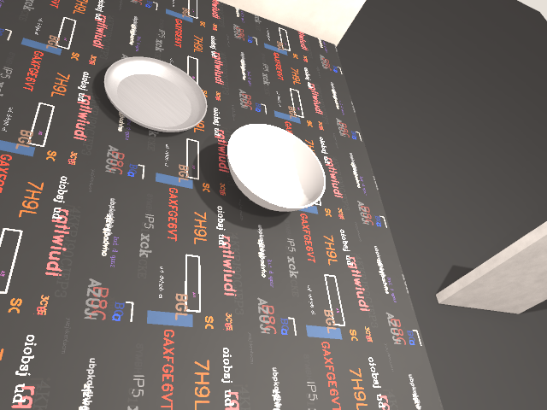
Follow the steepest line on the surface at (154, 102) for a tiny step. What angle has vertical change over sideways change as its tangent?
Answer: 0 degrees
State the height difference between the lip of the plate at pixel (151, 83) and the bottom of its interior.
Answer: 1.6cm
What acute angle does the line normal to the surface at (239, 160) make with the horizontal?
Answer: 48 degrees
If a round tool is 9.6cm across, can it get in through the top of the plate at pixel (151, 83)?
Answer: yes
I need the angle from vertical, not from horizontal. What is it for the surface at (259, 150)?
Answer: 45 degrees
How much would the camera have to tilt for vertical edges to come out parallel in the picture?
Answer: 44 degrees
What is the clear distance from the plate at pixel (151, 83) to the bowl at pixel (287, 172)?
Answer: 6.6cm
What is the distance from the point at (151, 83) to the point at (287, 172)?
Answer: 26.6cm
